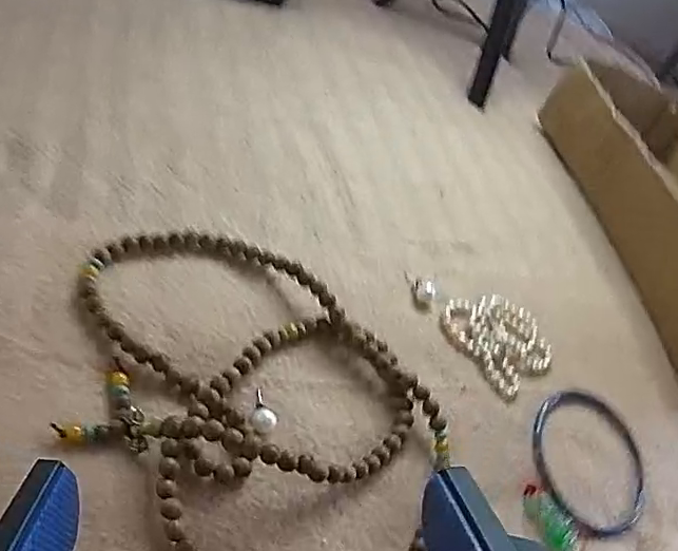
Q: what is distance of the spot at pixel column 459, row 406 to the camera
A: approx. 25.7 centimeters
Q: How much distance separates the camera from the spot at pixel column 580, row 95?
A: approx. 41.3 centimeters
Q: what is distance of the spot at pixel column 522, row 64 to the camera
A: approx. 54.9 centimeters
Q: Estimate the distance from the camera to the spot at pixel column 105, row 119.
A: approx. 28.3 centimeters
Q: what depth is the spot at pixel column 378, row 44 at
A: approx. 44.7 centimeters
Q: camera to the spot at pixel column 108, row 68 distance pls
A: approx. 30.9 centimeters
